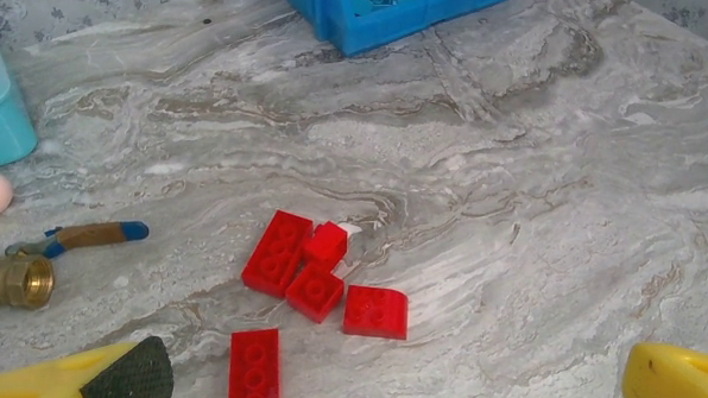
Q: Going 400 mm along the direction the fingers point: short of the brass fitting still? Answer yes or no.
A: No.
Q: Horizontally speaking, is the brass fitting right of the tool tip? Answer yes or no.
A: No.
